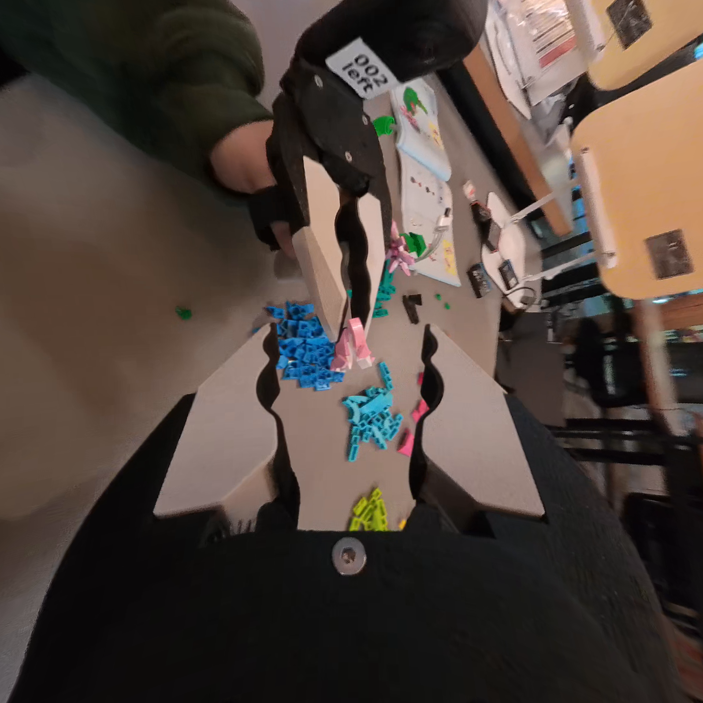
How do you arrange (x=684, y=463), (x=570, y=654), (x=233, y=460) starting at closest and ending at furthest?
(x=570, y=654) → (x=233, y=460) → (x=684, y=463)

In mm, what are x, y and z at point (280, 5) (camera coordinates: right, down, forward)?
(-80, -393, 335)

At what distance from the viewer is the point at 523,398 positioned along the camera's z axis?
552mm

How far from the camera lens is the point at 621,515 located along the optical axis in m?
1.704

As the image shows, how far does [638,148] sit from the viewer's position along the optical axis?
0.473 metres

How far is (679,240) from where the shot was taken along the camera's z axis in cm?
44.1

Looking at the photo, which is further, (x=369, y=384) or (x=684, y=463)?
(x=684, y=463)

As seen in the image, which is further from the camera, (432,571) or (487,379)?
(487,379)

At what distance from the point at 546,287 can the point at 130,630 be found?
2.205 meters

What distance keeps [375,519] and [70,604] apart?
0.878ft

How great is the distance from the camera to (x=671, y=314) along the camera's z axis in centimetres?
218.5

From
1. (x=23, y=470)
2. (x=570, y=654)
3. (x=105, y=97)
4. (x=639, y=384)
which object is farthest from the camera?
(x=639, y=384)

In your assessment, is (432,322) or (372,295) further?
(432,322)

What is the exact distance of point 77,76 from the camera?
7.26 inches

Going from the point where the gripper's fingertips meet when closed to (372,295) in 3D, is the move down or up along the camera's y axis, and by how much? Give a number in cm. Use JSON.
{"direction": "up", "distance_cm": 2.2}

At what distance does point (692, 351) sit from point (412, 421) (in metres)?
2.638

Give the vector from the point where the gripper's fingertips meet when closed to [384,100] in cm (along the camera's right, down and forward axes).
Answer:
(5.0, -36.1, 28.6)

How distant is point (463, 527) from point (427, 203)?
1.577 ft

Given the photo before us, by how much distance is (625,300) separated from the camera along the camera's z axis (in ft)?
5.569

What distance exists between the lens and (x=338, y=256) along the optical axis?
0.169 m

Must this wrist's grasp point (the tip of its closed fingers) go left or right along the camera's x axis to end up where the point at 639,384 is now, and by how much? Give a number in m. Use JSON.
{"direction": "right", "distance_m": 1.430}

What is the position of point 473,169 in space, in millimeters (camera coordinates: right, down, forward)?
(248, -370, 601)

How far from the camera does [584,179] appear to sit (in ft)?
1.643

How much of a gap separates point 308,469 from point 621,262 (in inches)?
22.72

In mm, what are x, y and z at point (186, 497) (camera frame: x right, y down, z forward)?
(-35, 31, 63)

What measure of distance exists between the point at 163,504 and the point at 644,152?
0.736 meters

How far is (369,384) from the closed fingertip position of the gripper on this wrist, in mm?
174
